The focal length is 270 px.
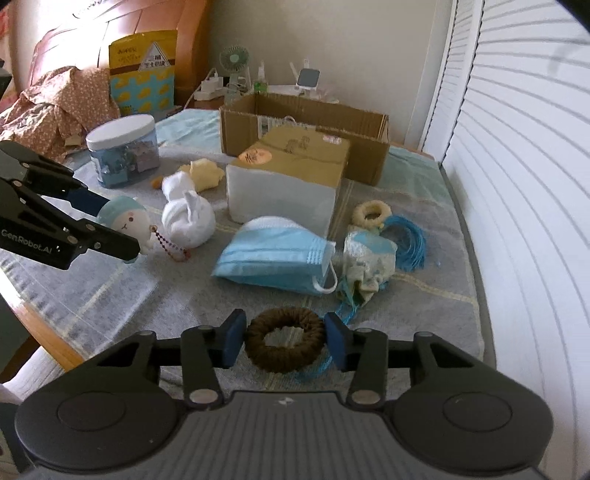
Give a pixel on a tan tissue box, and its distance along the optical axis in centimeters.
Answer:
(288,181), 21.6 centimeters

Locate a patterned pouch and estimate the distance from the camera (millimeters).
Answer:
(369, 262), 197 millimeters

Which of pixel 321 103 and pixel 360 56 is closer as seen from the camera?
pixel 321 103

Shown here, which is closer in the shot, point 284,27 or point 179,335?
point 179,335

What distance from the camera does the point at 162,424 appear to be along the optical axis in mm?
41

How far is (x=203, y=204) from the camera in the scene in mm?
219

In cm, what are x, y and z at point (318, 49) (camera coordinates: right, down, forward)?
(11.9, -76.0, 81.0)

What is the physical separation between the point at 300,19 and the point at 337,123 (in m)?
0.736

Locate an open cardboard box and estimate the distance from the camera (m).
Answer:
[367,151], 0.307 m

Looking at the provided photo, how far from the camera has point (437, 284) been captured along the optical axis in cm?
21.9

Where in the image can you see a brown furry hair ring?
(285, 345)

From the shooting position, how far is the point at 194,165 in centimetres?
27.8

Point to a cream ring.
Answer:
(372, 212)

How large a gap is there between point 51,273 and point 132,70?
858mm

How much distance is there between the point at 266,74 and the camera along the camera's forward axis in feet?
3.039

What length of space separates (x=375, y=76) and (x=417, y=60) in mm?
177

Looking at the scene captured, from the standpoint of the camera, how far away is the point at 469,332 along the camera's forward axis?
0.183 m

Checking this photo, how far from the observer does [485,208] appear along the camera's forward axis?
0.268 meters

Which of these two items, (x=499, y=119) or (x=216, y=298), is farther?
(x=499, y=119)

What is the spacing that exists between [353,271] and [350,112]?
319mm

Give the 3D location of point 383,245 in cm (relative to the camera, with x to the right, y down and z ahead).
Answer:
(8.0, -0.7, 21.4)

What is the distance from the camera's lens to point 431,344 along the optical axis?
78mm
